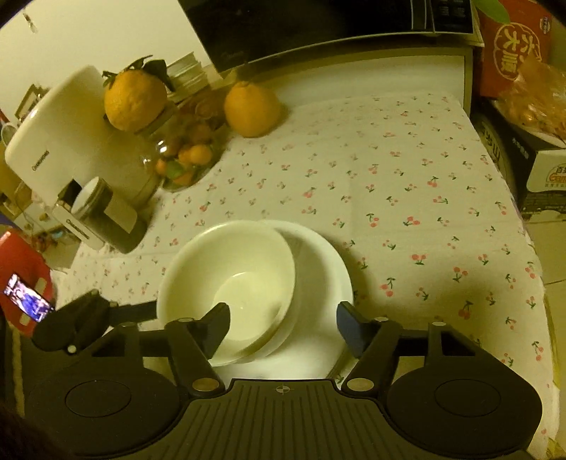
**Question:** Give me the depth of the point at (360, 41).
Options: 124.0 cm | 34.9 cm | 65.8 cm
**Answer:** 34.9 cm

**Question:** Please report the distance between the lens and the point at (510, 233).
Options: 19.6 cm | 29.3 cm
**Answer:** 19.6 cm

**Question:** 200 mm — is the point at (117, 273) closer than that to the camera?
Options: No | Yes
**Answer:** No

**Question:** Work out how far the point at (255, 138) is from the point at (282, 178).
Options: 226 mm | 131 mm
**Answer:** 131 mm

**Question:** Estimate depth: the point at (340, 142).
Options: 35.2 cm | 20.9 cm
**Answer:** 35.2 cm

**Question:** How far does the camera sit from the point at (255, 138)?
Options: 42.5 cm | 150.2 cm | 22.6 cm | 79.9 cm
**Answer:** 42.5 cm

